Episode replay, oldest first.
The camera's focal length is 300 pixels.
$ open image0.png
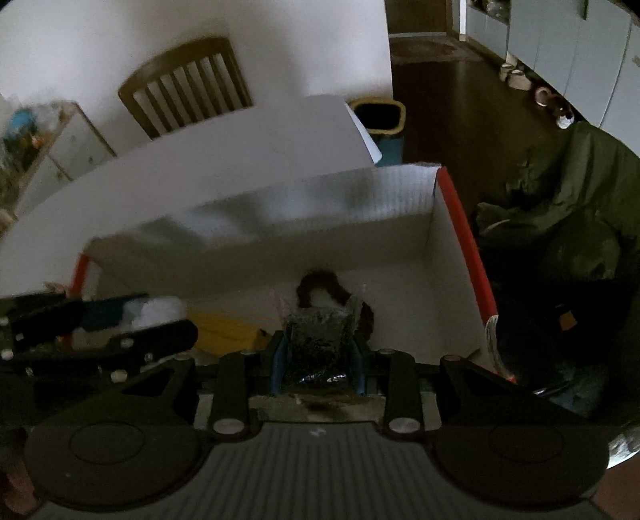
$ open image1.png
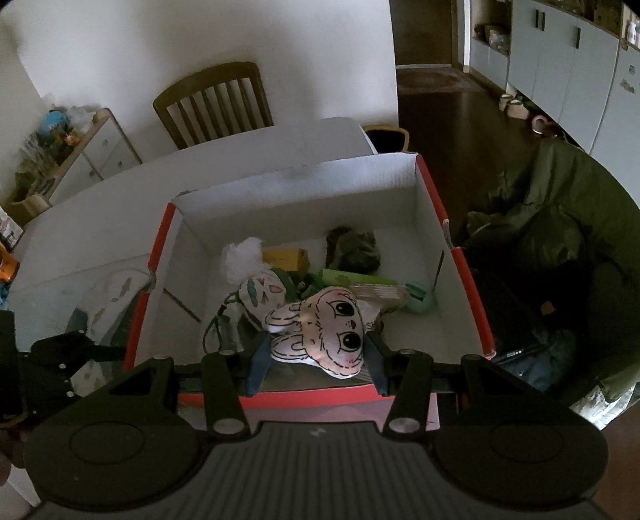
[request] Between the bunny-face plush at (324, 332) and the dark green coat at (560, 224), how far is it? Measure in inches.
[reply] Approximately 20 inches
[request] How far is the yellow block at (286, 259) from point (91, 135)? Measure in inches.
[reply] Approximately 47 inches
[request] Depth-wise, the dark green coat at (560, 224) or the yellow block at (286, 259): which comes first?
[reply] The yellow block
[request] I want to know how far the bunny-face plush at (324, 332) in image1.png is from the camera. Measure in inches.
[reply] Approximately 5 inches
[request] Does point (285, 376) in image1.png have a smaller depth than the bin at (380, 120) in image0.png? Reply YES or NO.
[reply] YES
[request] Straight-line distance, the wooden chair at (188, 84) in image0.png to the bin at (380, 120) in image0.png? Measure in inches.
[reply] Approximately 30 inches
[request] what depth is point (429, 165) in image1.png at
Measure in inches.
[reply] Approximately 59 inches
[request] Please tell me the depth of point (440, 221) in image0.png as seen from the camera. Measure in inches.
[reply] Approximately 7 inches
